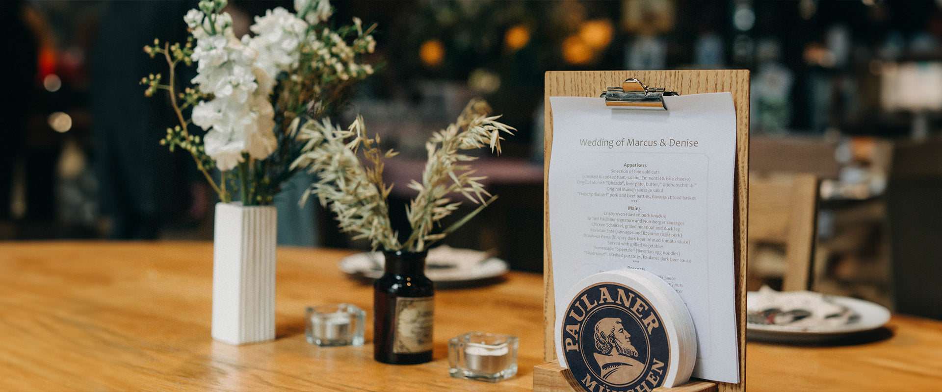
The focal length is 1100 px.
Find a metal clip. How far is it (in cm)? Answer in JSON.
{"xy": [636, 96], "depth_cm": 80.3}
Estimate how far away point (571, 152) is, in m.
0.837
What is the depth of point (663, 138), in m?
0.798
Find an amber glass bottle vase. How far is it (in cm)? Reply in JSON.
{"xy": [403, 310], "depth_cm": 93.3}
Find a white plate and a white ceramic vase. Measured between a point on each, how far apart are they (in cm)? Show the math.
White plate: at (433, 265), depth ≈ 137.7 cm
White ceramic vase: at (244, 273), depth ≈ 100.7 cm
Difference across the image ≈ 16.1 cm
Depth difference = 137.7 - 100.7 = 37.0 cm
Straight-line distance = sqrt(difference across the image^2 + depth difference^2) = sqrt(16.1^2 + 37.0^2) = 40.4 cm
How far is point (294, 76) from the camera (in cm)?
98.8
